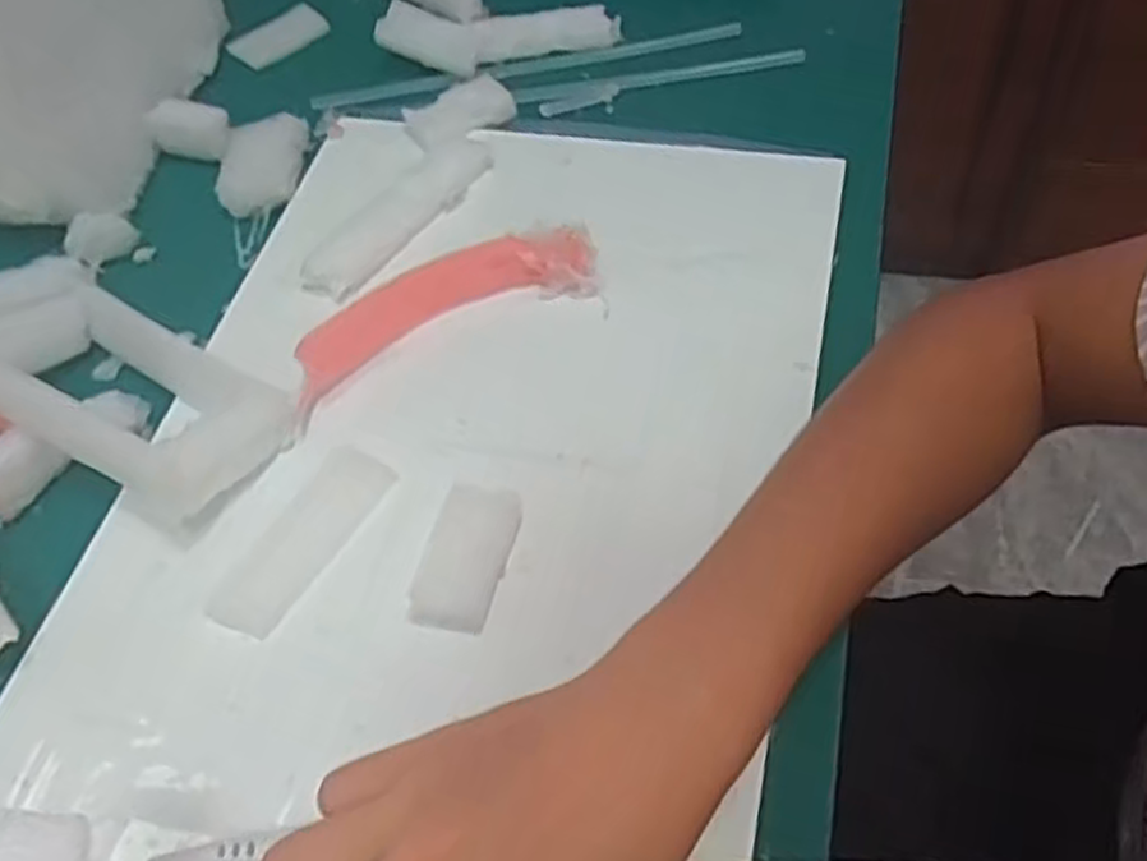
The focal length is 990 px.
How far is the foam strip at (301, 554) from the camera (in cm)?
42.3
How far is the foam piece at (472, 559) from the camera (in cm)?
40.1
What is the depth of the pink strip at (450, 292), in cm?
47.4
